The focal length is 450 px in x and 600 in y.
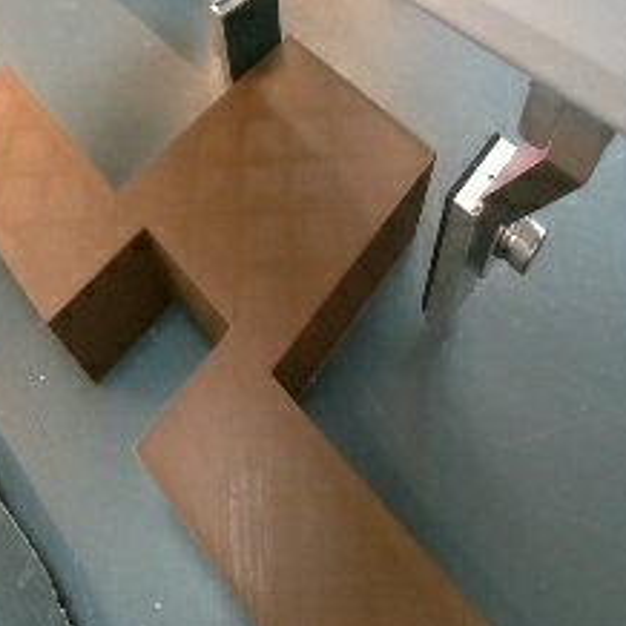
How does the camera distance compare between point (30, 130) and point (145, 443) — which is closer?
point (145, 443)

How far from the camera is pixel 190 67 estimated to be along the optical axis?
18.6 centimetres

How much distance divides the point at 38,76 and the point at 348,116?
0.137m

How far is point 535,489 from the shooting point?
0.125m

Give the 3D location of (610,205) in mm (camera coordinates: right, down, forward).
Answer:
(109, -30, 161)

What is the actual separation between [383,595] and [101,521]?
0.078 metres

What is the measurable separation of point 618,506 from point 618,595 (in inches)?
0.69

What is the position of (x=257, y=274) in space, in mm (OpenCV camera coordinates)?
(-14, -7, 114)

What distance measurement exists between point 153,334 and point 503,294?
114mm

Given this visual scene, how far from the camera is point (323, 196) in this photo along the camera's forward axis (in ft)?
0.404

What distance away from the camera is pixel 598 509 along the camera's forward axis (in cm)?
12.3

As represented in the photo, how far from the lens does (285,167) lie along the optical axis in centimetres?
12.6

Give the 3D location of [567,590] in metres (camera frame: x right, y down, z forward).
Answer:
(0.066, 0.054, 0.116)

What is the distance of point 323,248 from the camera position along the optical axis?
117mm

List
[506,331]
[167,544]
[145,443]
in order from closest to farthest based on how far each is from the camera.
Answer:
[145,443] < [167,544] < [506,331]

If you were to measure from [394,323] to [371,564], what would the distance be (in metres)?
0.066

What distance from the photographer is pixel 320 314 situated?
0.113 metres

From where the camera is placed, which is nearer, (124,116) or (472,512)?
(472,512)

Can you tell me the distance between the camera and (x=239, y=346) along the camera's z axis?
107mm

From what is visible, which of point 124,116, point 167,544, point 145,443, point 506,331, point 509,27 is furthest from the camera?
point 124,116

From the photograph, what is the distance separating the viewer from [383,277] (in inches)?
5.77

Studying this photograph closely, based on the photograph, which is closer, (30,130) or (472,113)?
(30,130)

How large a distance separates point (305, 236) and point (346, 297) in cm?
1.7
